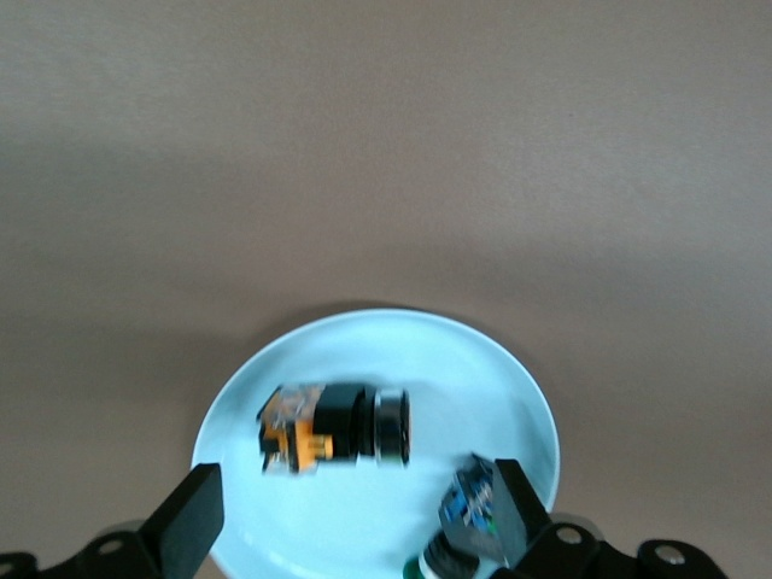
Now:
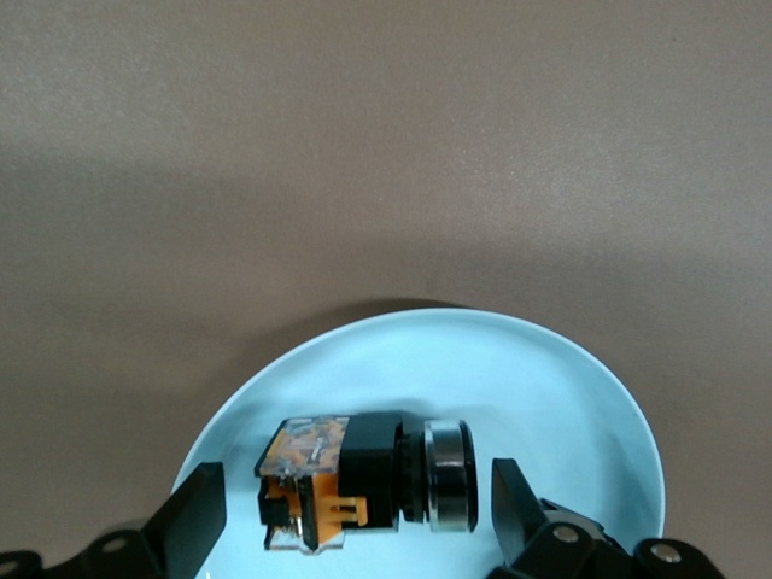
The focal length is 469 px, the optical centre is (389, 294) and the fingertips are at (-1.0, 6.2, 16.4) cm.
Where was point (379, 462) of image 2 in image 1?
[341, 415]
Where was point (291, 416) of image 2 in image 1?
[285, 382]
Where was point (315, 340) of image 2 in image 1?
[302, 328]
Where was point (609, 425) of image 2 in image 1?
[521, 399]
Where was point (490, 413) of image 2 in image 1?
[431, 385]
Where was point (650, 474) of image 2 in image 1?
[550, 437]
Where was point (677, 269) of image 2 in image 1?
[575, 272]
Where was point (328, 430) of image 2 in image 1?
[309, 393]
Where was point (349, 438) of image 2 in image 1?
[323, 399]
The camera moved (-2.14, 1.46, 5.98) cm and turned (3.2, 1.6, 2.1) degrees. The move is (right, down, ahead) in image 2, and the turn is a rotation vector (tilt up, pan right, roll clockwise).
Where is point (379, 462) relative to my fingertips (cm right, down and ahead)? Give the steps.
Match in image 1: (341, 415)
Lens distortion: small
With the camera's turn undone = (341, 415) rotated by (-3.2, -1.6, -2.1) degrees = (332, 446)
Disparity in x = 332 − 379 = -47 px
Pixels from centre = 332 − 389 = -57 px
Depth = (focal length × move right − pixels from centre × move ahead) / disparity = (469 × (-2.14) − (-57) × 5.98) / (-47) = (-1003.66 − (-340.86)) / (-47) = -662.8 / (-47) = 14.1 cm
Right of the camera = (x − centre x) × depth / focal length = (379 − 389) × 14.1 / 469 = -0.3 cm
Down from the camera = (y − centre y) × depth / focal length = (462 − 294) × 14.1 / 469 = 5.1 cm
From the fingertips = (right, down, depth) − fingertips = (-0.3, 5.1, 14.1) − (-1.0, 6.2, 16.4) = (0.7, -1.1, -2.3) cm
Between the fingers? maybe
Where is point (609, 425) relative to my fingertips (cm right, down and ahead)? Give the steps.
Match in image 1: (521, 399)
Lens distortion: small
With the camera's turn undone = (521, 399) rotated by (-3.2, -1.6, -2.1) degrees = (513, 421)
Disparity in x = 513 − 609 = -96 px
Pixels from centre = 513 − 389 = 124 px
Depth = (focal length × move right − pixels from centre × move ahead) / disparity = (469 × (-2.14) − 124 × 5.98) / (-96) = (-1003.66 − 741.52) / (-96) = -1745.18 / (-96) = 18.2 cm
Right of the camera = (x − centre x) × depth / focal length = (609 − 389) × 18.2 / 469 = 8.5 cm
Down from the camera = (y − centre y) × depth / focal length = (425 − 294) × 18.2 / 469 = 5.1 cm
From the fingertips = (right, down, depth) − fingertips = (8.5, 5.1, 18.2) − (-1.0, 6.2, 16.4) = (9.5, -1.1, 1.8) cm
Between the fingers? no
